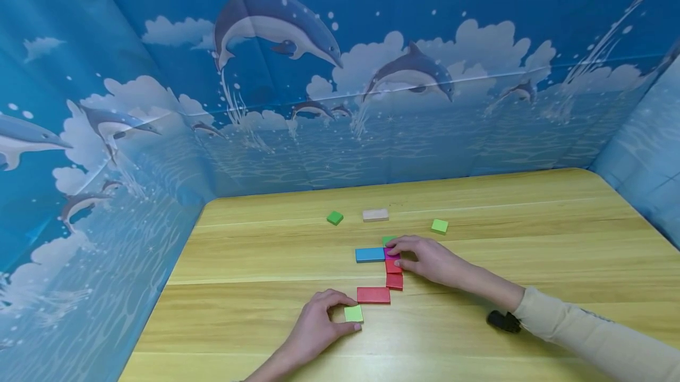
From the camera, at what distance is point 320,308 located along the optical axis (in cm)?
41.3

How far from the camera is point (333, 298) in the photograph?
44.3cm

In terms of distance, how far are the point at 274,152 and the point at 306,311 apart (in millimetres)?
364

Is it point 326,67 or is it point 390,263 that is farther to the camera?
point 390,263

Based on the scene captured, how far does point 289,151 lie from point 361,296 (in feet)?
1.19

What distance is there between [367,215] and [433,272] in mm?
214

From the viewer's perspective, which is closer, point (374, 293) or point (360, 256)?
point (374, 293)

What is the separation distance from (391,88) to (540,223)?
0.44 metres

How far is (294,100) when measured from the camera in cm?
45.1

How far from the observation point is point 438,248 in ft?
1.44

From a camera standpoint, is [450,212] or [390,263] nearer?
[390,263]

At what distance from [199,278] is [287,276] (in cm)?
21.1

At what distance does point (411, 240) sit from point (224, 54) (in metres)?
0.47

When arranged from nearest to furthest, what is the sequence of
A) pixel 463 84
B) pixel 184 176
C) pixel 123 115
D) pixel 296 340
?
1. pixel 296 340
2. pixel 463 84
3. pixel 123 115
4. pixel 184 176

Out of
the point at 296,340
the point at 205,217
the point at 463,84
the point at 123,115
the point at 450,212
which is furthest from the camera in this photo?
the point at 205,217

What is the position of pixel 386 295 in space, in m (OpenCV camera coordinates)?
(0.104, 0.217, 0.471)

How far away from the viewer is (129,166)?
47.7 centimetres

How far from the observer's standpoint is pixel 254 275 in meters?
0.55

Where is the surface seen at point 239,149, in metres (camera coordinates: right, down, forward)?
(-0.205, -0.104, 0.568)

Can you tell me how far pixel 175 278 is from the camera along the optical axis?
58.7 centimetres

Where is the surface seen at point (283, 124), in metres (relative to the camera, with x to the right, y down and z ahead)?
(-0.094, -0.146, 0.501)

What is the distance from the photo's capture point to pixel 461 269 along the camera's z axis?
0.39m

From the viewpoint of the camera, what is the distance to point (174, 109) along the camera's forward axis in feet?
1.66
